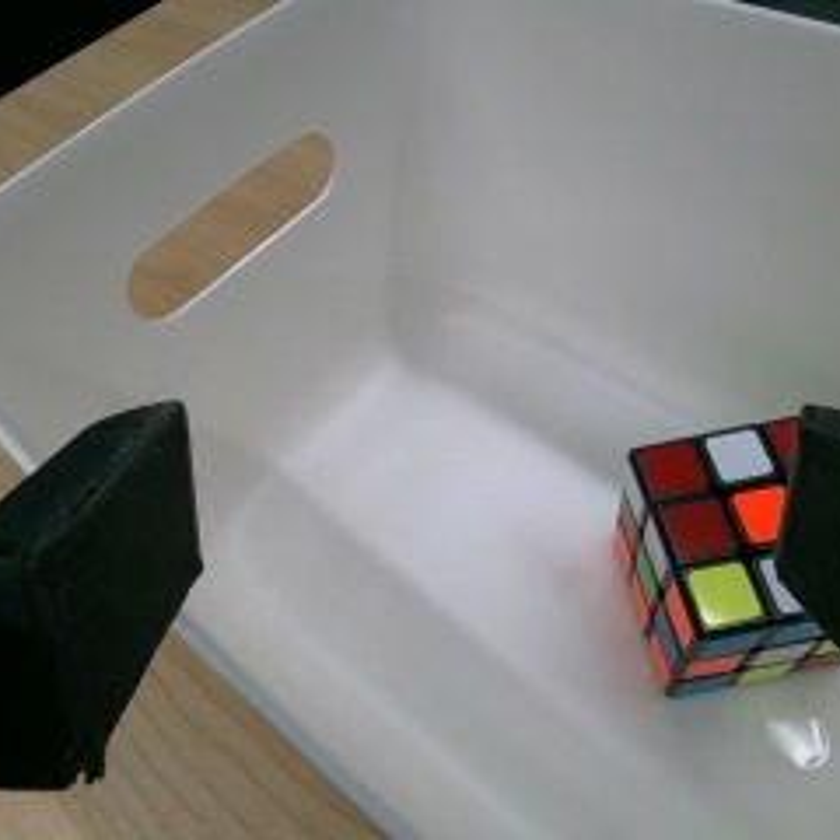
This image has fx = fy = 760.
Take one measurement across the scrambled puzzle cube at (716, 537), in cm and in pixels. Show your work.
Real size ≈ 7.3 cm
Endpoints: (696, 435), (746, 682)
Size in pixels = sqrt((746 - 696)^2 + (682 - 435)^2) = 252 px
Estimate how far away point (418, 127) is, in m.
0.262
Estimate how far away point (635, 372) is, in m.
0.288
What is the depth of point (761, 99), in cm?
19.2
